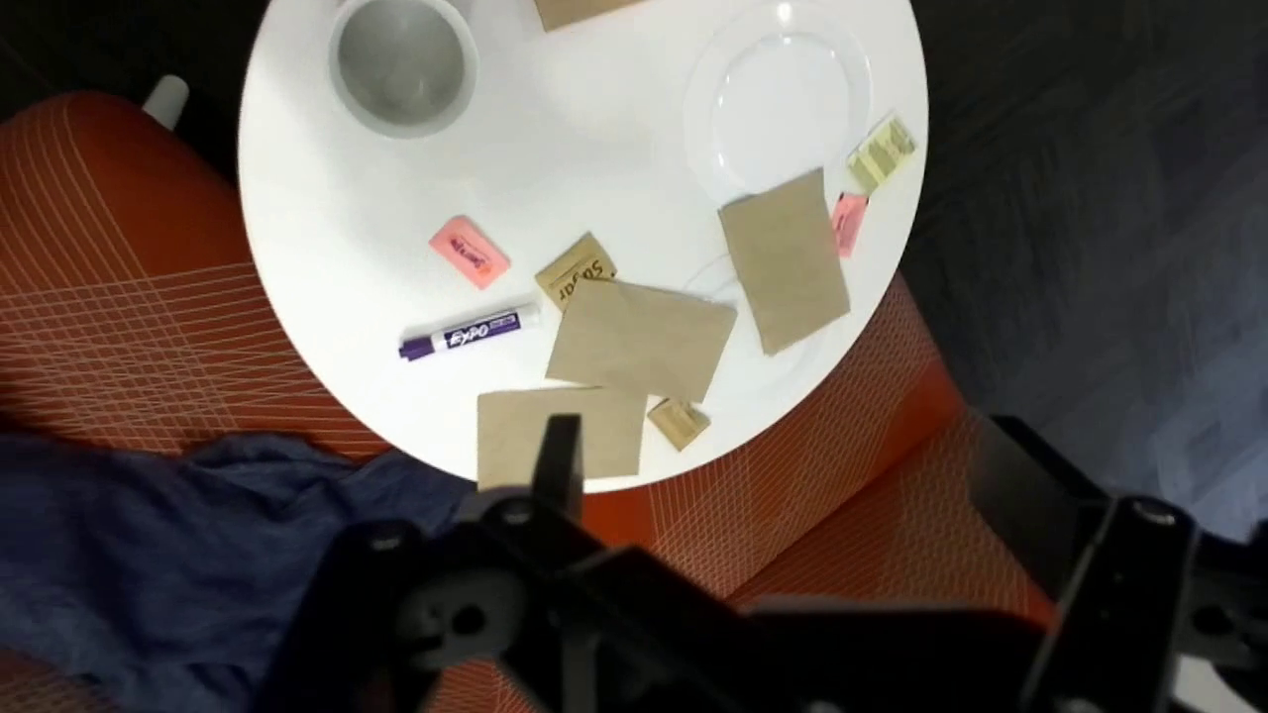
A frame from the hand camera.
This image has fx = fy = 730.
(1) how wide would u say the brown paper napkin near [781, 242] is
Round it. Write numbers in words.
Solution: ten centimetres
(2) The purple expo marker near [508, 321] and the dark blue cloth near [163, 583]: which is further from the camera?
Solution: the dark blue cloth
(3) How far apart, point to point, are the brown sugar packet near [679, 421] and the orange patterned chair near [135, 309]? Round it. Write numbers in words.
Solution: fifty-nine centimetres
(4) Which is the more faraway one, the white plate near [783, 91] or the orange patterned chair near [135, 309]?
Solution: the orange patterned chair
